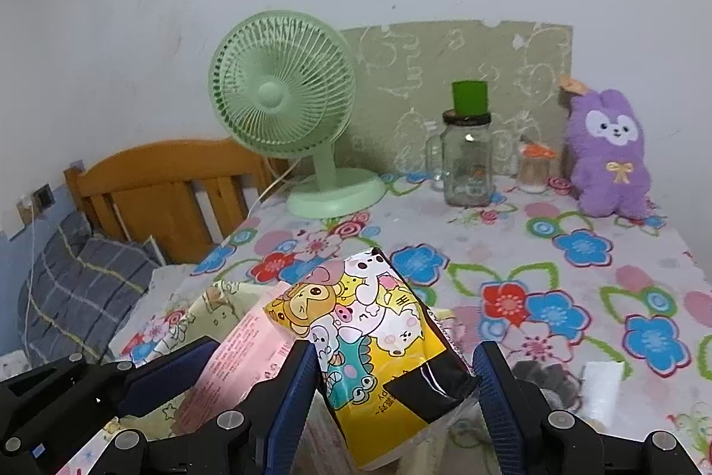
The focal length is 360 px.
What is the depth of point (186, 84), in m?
0.659
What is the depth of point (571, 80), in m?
0.506
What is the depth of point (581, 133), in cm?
48.3
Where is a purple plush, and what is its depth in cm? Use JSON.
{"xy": [603, 134], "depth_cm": 46.1}
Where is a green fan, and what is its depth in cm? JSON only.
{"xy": [281, 78], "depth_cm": 39.9}
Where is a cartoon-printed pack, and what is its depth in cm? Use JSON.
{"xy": [396, 379], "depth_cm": 10.6}
